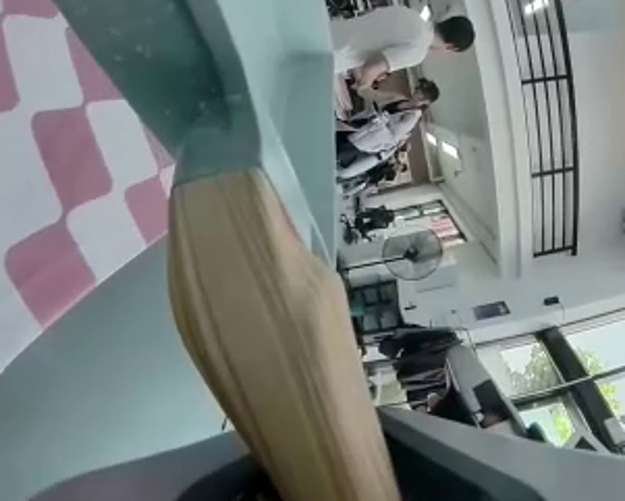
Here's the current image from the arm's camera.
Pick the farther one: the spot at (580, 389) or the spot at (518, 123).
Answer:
spot at (518, 123)
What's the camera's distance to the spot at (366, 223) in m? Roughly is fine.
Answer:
6.5
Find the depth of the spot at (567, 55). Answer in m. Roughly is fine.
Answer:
2.9
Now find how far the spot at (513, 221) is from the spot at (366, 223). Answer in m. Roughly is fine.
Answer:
3.2
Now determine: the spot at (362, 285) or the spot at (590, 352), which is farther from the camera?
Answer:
spot at (362, 285)
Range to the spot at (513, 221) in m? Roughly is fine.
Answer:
3.8
